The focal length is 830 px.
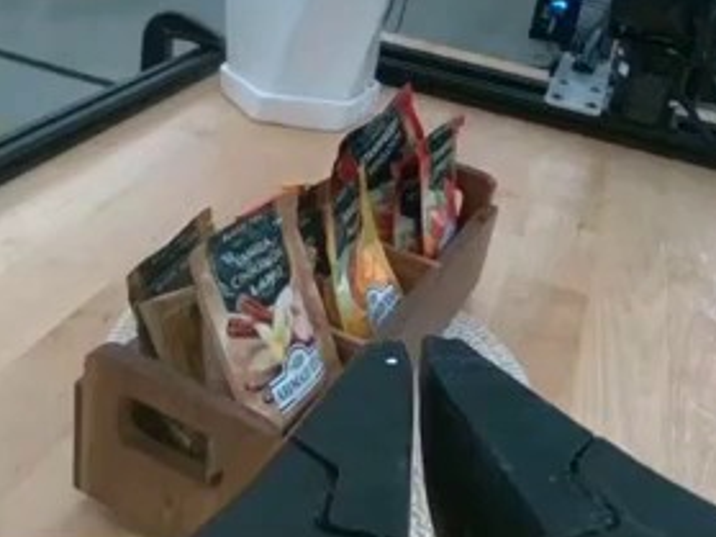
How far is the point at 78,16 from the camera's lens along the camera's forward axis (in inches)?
139.01

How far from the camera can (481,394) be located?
87 millimetres

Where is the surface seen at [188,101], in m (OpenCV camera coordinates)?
(-0.136, -0.133, 0.652)

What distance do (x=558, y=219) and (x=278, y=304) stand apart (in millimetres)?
322

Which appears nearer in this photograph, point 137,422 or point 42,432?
point 137,422

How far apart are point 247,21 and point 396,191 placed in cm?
28.3

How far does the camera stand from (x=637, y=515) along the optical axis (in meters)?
0.063

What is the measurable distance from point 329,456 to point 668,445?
350mm

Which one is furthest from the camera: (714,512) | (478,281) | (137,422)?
(478,281)

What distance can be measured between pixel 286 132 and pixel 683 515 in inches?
23.13

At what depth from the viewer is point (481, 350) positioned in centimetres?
42.4

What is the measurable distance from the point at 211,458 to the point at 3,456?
0.096 m

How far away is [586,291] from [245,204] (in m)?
0.214

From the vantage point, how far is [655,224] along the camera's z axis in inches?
23.36

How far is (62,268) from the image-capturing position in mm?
426

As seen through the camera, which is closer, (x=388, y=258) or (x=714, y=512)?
(x=714, y=512)

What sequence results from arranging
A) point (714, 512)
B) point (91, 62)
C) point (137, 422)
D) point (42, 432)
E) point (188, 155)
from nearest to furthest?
point (714, 512)
point (137, 422)
point (42, 432)
point (188, 155)
point (91, 62)

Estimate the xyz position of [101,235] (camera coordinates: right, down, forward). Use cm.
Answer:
(-14.4, -1.9, 46.0)

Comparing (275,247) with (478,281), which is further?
(478,281)

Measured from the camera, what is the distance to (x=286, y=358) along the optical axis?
29.6 centimetres

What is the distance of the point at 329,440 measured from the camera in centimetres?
7.6

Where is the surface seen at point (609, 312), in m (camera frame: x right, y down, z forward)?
(0.142, 0.024, 0.479)

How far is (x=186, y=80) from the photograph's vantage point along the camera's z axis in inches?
26.53
